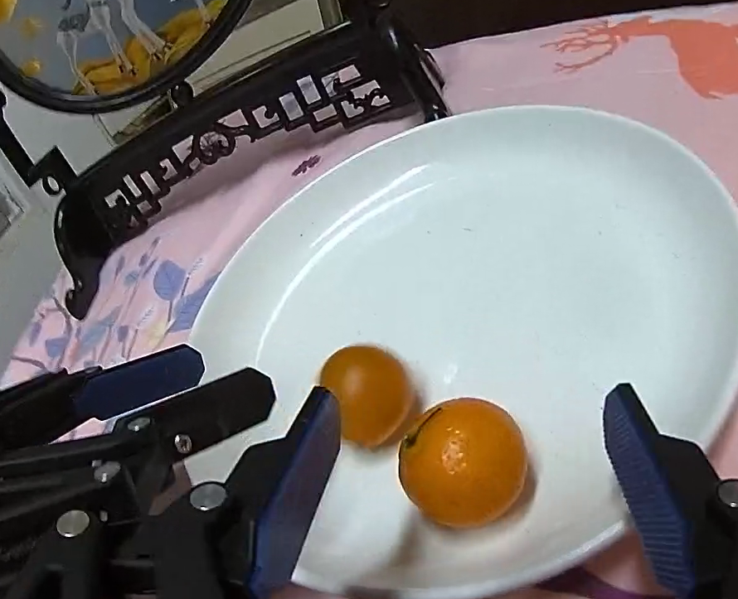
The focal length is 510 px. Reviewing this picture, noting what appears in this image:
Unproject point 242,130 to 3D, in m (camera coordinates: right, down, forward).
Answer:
(-0.111, -0.138, 0.405)

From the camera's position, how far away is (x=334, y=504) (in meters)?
0.188

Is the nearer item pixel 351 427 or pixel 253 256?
pixel 351 427

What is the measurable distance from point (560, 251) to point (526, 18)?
88.1cm

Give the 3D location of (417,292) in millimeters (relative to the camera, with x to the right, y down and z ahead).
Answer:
(23, -3, 247)

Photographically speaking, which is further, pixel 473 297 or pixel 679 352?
pixel 473 297

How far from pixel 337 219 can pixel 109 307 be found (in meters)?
0.247

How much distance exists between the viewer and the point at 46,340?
44.8 cm

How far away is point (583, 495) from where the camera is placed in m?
0.141

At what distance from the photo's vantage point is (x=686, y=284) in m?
0.168

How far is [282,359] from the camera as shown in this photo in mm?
257

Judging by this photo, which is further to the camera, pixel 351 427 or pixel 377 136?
pixel 377 136

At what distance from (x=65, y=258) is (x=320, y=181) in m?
0.302

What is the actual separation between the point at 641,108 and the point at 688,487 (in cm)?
27.8

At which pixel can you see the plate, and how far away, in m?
[525,222], 0.243 m

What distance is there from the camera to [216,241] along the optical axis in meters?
0.390

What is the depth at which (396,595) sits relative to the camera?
0.415 ft

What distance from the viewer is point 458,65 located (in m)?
0.420
